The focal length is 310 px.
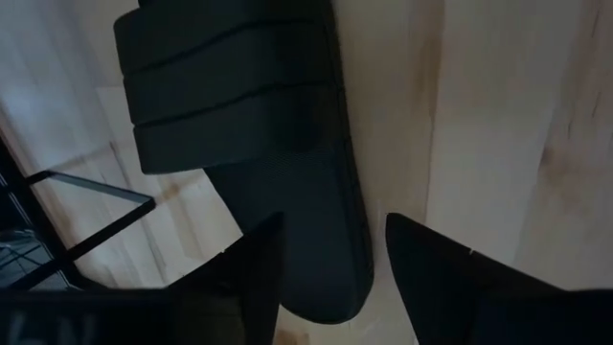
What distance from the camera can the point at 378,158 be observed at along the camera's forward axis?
0.175 meters

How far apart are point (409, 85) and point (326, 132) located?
50mm

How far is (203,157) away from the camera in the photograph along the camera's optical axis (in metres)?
0.142

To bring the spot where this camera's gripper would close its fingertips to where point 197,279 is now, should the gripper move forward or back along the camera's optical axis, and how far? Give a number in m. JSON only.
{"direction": "back", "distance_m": 0.048}

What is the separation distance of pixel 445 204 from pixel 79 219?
444 mm

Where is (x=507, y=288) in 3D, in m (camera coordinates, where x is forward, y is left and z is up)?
(0.058, -0.037, -0.021)

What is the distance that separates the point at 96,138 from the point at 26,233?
28.0cm

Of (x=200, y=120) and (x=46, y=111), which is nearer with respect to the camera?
(x=200, y=120)

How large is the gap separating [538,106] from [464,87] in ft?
0.101

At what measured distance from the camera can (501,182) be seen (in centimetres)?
15.1

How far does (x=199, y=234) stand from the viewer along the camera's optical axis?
0.290 metres

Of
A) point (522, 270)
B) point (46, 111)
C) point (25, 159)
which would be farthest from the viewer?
point (25, 159)

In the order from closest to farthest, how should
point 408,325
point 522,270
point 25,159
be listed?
point 522,270
point 408,325
point 25,159

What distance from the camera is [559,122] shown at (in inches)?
5.12

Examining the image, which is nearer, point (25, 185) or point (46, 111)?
point (46, 111)

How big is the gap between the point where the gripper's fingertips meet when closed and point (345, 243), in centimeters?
7.1

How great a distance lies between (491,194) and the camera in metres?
0.156

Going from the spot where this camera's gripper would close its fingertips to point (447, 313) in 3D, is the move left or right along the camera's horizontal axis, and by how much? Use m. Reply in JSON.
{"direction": "right", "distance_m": 0.021}

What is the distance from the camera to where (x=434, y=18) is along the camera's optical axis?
13.3 cm

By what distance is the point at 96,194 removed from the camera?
0.347m

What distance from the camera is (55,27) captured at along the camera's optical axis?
24.8 cm

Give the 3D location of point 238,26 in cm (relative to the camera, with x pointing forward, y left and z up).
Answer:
(12.1, 2.8, 5.9)

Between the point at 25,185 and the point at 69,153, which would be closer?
the point at 69,153

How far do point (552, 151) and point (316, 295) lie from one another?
0.152 m

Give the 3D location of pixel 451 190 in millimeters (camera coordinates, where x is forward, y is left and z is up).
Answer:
(164, -76, -8)

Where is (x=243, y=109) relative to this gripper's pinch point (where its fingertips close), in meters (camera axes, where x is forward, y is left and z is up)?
(0.019, 0.037, 0.046)

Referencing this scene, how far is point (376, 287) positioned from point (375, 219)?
5.8cm
